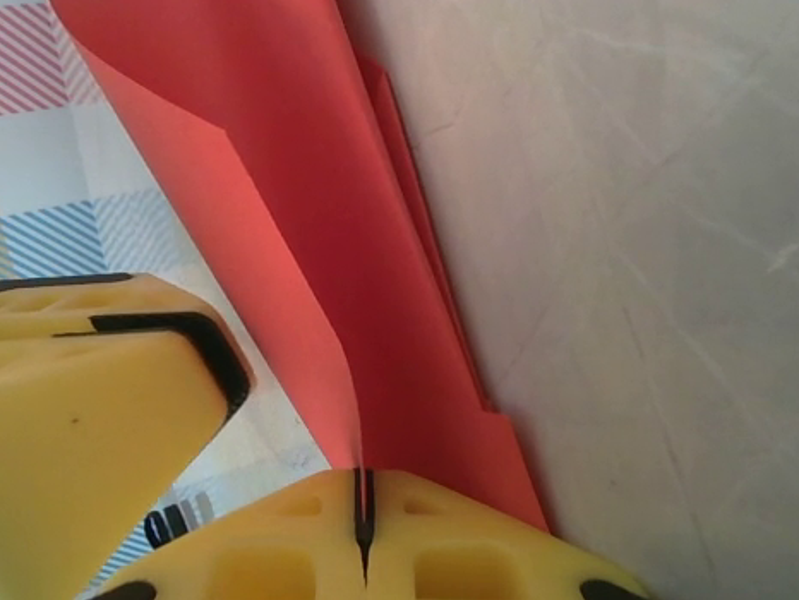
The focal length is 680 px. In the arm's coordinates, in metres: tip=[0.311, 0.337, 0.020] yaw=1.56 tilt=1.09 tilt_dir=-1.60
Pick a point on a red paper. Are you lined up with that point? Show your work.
Red paper: pixel (216, 48)
Going straight down, the gripper lands at: (433, 479)
Error right in the picture ≈ -0.041 m
Error up in the picture ≈ 0.057 m
Picture right, in the arm's axes = (cos(yaw), sin(yaw)) = (cos(1.56), sin(1.56)) = (0.011, 1.000)
Picture up, in the arm's axes = (-sin(yaw), cos(yaw)) = (-1.000, 0.011)
Move = error right × picture right + error up × picture up = -0.041 × (0.011, 1.000) + 0.057 × (-1.000, 0.011) = (-0.057, -0.040) m
New position = tip + move = (0.311, 0.337) + (-0.057, -0.040) = (0.254, 0.297) m
Distance to move = √((-0.057)² + (-0.040)²) = 0.070 m
Lined up (within 0.02 m)? 0.070 ≥ 0.02, so no
